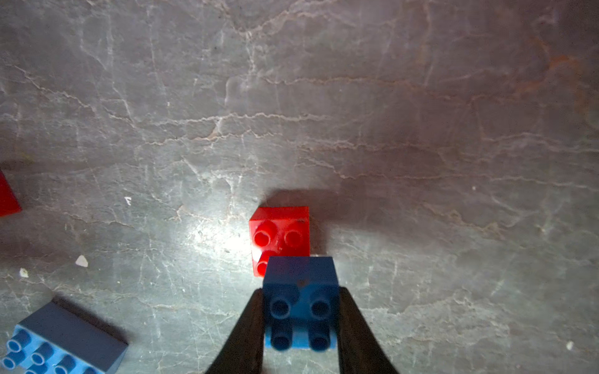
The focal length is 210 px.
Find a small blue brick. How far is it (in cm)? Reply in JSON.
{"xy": [300, 285], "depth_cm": 8.6}
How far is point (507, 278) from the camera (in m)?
0.13
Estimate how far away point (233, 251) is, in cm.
13.6
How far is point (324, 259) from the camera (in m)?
0.10
